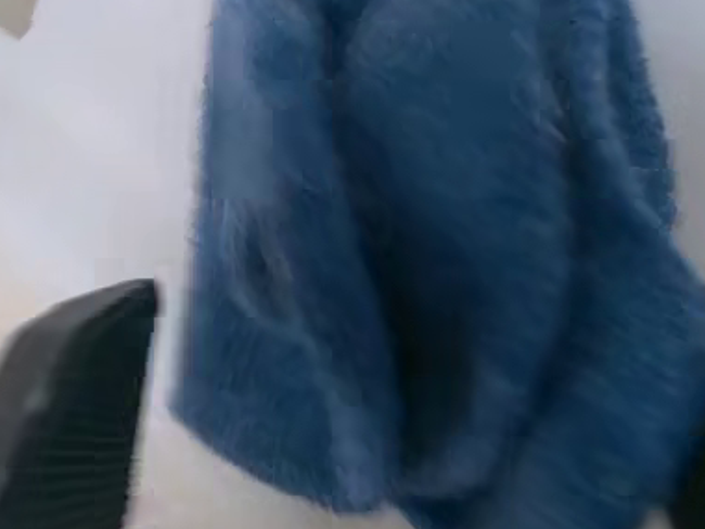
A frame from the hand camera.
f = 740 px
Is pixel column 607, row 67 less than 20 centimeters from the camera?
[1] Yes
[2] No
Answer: [1] Yes
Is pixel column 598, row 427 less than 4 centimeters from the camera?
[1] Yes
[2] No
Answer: [2] No
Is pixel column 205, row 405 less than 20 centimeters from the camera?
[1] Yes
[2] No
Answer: [1] Yes
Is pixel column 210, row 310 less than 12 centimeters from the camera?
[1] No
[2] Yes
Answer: [2] Yes
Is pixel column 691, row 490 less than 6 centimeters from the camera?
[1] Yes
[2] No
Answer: [2] No
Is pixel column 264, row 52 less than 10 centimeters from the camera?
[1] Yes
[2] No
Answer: [1] Yes
